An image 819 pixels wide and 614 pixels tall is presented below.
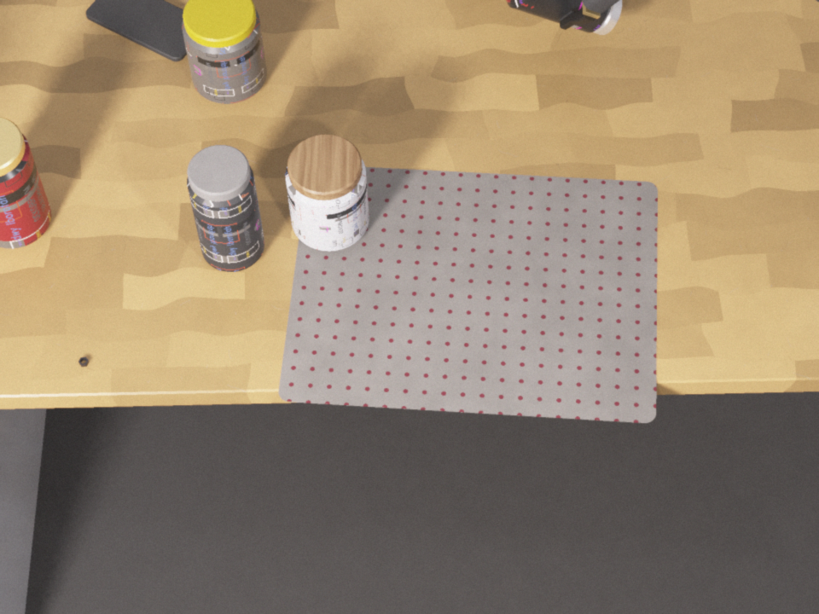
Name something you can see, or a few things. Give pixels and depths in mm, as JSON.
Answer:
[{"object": "jar", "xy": [328, 192], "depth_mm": 1882}]

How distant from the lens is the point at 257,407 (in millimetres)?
2909

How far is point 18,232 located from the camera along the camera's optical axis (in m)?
1.956

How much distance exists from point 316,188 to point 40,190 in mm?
313

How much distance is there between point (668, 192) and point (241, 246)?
0.488 m

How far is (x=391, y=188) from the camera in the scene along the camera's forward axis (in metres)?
2.018

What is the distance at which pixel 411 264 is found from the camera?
77.34 inches

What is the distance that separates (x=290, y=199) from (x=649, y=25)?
519 millimetres

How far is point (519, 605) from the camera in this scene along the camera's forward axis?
2720mm

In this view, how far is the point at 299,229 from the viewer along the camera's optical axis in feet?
6.423

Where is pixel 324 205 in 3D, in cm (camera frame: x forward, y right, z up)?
(189.5, -9.1, 10.8)

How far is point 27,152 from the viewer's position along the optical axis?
6.218 ft

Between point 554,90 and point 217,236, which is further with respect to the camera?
point 554,90

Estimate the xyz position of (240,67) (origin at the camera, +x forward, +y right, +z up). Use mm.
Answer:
(2031, -194, 274)

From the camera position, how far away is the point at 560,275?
1.953 m

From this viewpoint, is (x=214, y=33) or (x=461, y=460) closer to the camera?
(x=214, y=33)

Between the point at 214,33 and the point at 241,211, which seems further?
the point at 214,33

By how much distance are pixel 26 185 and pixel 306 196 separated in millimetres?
303
